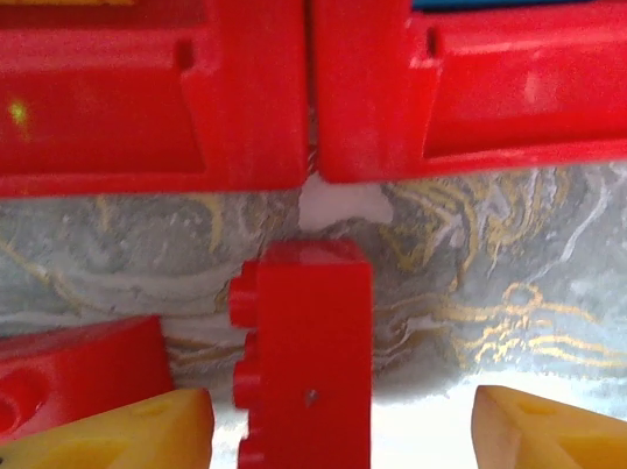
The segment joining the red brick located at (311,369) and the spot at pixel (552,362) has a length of 2.7 in.
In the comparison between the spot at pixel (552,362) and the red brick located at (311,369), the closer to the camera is the red brick located at (311,369).
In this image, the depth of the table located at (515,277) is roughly 4.3 in.
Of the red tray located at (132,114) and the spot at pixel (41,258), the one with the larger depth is the spot at pixel (41,258).
